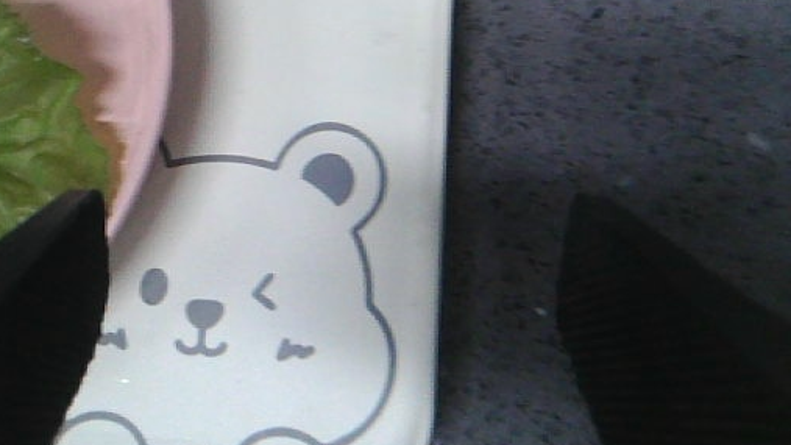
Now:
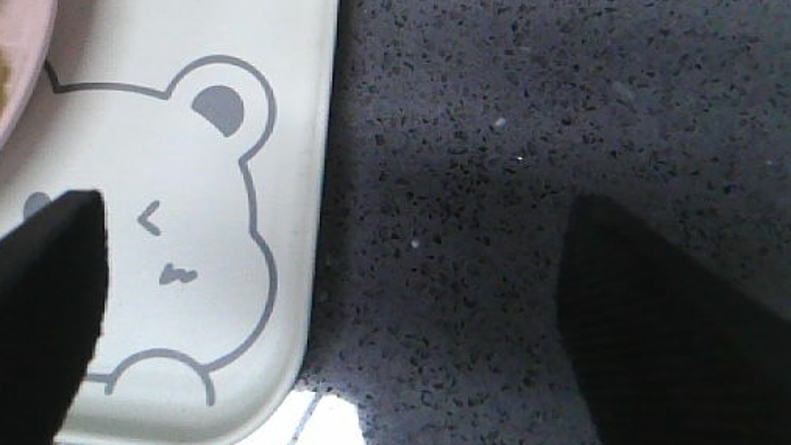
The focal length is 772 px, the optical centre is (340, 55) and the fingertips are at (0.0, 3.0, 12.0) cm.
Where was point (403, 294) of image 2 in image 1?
[530, 367]
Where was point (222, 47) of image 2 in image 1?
[330, 114]
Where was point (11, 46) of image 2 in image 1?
[125, 122]
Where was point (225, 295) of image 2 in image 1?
[343, 371]
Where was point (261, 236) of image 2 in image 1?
[378, 309]
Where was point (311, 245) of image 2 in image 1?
[433, 316]
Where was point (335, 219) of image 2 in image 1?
[453, 289]
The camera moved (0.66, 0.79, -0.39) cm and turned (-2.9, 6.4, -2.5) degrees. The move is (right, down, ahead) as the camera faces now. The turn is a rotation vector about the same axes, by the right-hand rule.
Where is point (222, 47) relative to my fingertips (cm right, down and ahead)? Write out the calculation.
Match in image 1: (330, 114)
Lens distortion: small
With the camera's turn undone = (330, 114) rotated by (2.9, -6.4, 2.5) degrees = (242, 73)
Disparity in y = 73 - 47 = 26 px
Pixels from centre = 73 - 55 = 18 px
Depth = (focal length * move down - pixels from centre * move ahead) / disparity = (772 * 0.79 - 18 * (-0.39)) / 26 = (609.88 - (-7.02)) / 26 = 616.9 / 26 = 23.7 cm
Right of the camera = (x - centre x) * depth / focal length = (222 - 340) * 23.7 / 772 = -3.6 cm
Down from the camera = (y - centre y) * depth / focal length = (47 - 55) * 23.7 / 772 = -0.2 cm
Offset = (right, down, depth) - fingertips = (-3.6, -0.2, 23.7) - (0.0, 3.0, 12.0) = (-3.6, -3.2, 11.7) cm
Between the fingers? no
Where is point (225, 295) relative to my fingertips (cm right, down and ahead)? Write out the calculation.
Match in image 1: (343, 371)
Lens distortion: small
With the camera's turn undone = (343, 371) rotated by (2.9, -6.4, 2.5) degrees = (244, 326)
Disparity in y = 326 - 295 = 31 px
Pixels from centre = 326 - 55 = 271 px
Depth = (focal length * move down - pixels from centre * move ahead) / disparity = (772 * 0.79 - 271 * (-0.39)) / 31 = (609.88 - (-105.69)) / 31 = 715.57 / 31 = 23.1 cm
Right of the camera = (x - centre x) * depth / focal length = (225 - 340) * 23.1 / 772 = -3.4 cm
Down from the camera = (y - centre y) * depth / focal length = (295 - 55) * 23.1 / 772 = 7.2 cm
Offset = (right, down, depth) - fingertips = (-3.4, 7.2, 23.1) - (0.0, 3.0, 12.0) = (-3.4, 4.2, 11.1) cm
Between the fingers? no
